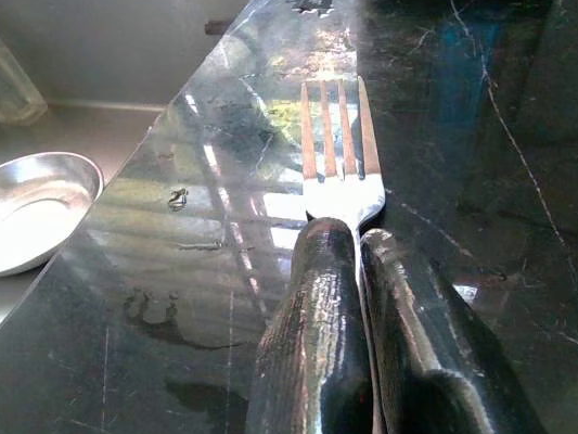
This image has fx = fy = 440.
<question>Quick one: depth of pixel (164, 222)?</question>
<answer>Around 13.2 cm.</answer>
<question>In three-dimensional space, how far apart are pixel (423, 42) and pixel (330, 18)?</question>
<answer>Around 5.3 cm.</answer>
<question>Looking at this photo, would you say pixel (176, 406) is nearer to the camera than pixel (212, 83)? Return a boolean.</question>
<answer>True</answer>
<question>If I'm looking through this camera, how far away is pixel (330, 18)?</question>
<answer>Around 21.6 cm.</answer>
